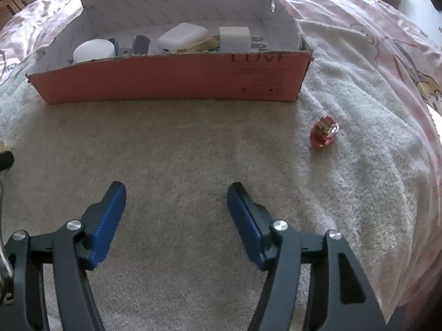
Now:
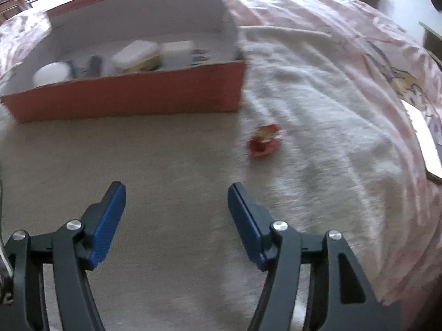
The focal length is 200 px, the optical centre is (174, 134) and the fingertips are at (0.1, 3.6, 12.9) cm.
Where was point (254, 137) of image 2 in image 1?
[315, 129]
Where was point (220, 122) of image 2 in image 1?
[279, 112]
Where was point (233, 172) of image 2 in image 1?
[296, 163]
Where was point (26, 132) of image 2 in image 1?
[56, 115]
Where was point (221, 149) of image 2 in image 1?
[282, 139]
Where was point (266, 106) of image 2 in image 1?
[318, 99]
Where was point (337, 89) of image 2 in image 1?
[374, 88]
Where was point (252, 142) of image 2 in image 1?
[313, 133]
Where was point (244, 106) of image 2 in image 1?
[300, 98]
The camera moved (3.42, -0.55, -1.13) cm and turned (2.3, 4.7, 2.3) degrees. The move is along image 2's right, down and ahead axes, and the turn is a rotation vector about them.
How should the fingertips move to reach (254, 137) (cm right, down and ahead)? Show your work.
Same point in image 1: (315, 129)
Lens distortion: too large to triangulate
Depth ≈ 13.9 cm
Right of the camera ≈ 5.9 cm
Down from the camera ≈ 0.3 cm
Offset = (right, down, depth) − fingertips = (5.9, 0.3, 13.9) − (0.1, 3.6, 12.9) = (5.8, -3.3, 1.0) cm
Would the fingertips close on that exact spot? no
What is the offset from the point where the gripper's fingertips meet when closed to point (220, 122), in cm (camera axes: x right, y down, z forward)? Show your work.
Same point in image 1: (279, 112)
Lens distortion: too large to triangulate
Depth ≈ 16.6 cm
Right of the camera = (x − centre x) × depth / focal length = (220 − 174) × 16.6 / 200 = 3.8 cm
Down from the camera = (y − centre y) × depth / focal length = (122 − 134) × 16.6 / 200 = -1.0 cm
Offset = (right, down, depth) − fingertips = (3.8, -1.0, 16.6) − (0.1, 3.6, 12.9) = (3.7, -4.6, 3.7) cm
Would the fingertips close on that exact spot? no
